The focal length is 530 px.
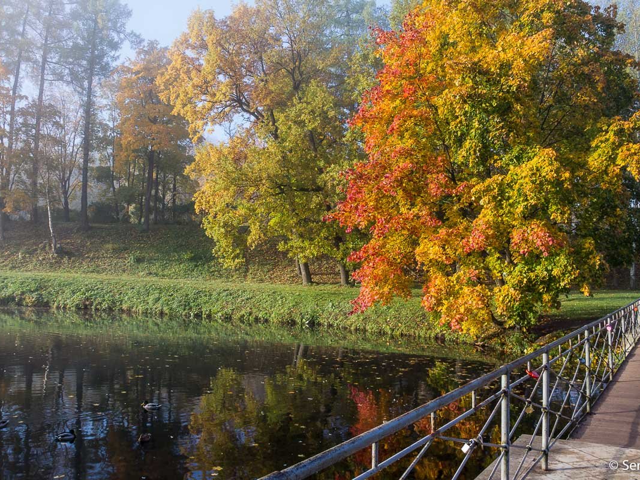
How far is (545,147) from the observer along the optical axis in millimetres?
15262

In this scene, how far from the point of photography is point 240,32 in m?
26.8

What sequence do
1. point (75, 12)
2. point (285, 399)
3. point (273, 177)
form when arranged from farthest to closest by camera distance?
point (75, 12)
point (273, 177)
point (285, 399)

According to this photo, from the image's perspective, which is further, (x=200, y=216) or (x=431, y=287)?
(x=200, y=216)

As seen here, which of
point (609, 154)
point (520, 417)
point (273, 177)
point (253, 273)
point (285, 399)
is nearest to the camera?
point (520, 417)

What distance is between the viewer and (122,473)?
6962 mm

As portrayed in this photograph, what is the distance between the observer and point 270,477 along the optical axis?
6.87ft

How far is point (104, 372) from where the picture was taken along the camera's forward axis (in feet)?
43.4

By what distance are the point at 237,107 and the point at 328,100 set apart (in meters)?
5.73

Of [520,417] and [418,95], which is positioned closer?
[520,417]

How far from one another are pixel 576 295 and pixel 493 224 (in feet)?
52.3

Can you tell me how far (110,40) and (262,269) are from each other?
73.0ft

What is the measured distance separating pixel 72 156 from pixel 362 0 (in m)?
26.0

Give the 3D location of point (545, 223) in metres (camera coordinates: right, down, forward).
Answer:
(5.45, -0.40, 13.03)

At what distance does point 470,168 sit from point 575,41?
461cm

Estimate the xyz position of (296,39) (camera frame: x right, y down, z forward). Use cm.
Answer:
(-123, -1044, 2779)

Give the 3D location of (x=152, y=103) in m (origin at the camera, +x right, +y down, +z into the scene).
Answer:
(-12.16, -9.87, 38.28)

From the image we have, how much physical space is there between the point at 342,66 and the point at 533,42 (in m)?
18.4

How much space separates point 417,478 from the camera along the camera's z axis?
703 centimetres

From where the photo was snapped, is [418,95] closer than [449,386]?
No

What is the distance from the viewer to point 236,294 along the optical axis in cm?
2577

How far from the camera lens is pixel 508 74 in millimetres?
13739

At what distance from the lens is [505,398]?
4666 mm
